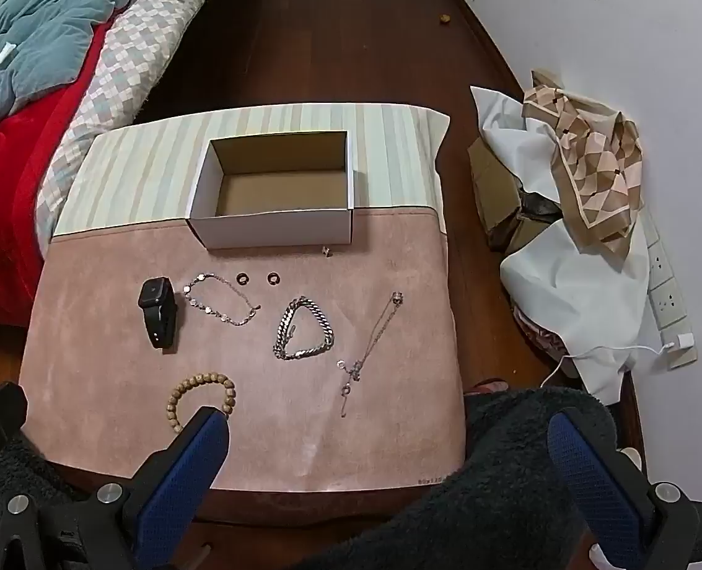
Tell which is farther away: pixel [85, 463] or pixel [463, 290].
pixel [463, 290]
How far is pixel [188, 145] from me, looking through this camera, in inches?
20.4
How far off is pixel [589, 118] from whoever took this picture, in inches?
29.1
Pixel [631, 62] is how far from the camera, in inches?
22.5
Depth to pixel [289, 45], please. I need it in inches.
53.2
